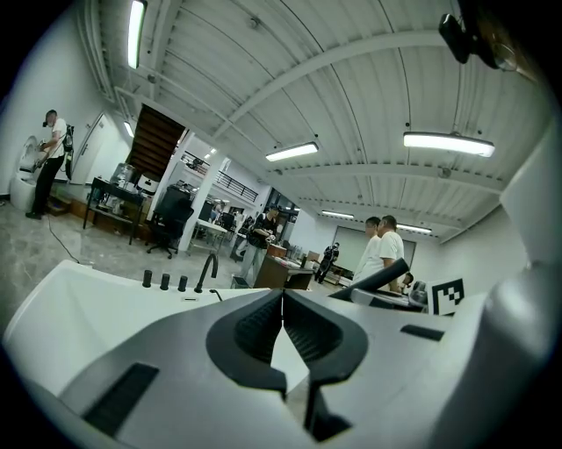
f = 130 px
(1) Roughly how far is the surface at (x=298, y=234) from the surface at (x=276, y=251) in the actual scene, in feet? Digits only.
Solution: 5.5
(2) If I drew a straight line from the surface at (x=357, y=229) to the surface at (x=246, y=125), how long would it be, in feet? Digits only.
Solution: 15.7
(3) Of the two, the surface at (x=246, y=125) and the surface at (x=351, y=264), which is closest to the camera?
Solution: surface at (x=246, y=125)
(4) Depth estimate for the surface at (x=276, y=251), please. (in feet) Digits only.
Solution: 13.7
